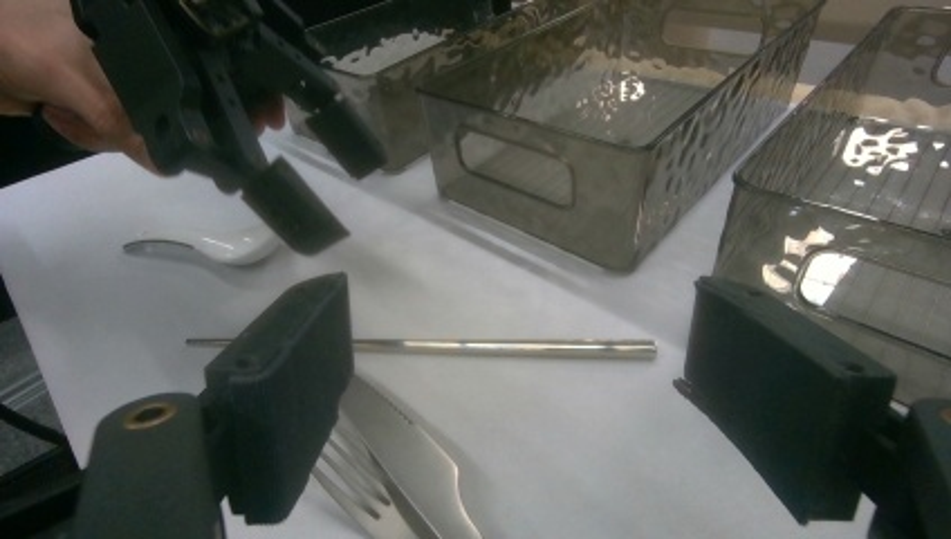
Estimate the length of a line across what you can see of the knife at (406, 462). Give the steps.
True span ≈ 2.0 cm
Edge pixels: (389, 473), (437, 445)
Apparent span = √((437 − 389)² + (473 − 445)²) = 56 px
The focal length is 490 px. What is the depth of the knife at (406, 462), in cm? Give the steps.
Distance from the camera = focal length × true span ÷ apparent span = 490 × 2.0 ÷ 56 = 17.5 cm
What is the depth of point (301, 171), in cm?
39.2
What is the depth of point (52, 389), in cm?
24.7
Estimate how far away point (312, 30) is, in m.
0.420
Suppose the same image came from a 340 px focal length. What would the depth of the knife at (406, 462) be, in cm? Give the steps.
Distance from the camera = focal length × true span ÷ apparent span = 340 × 2.0 ÷ 56 = 12.1 cm
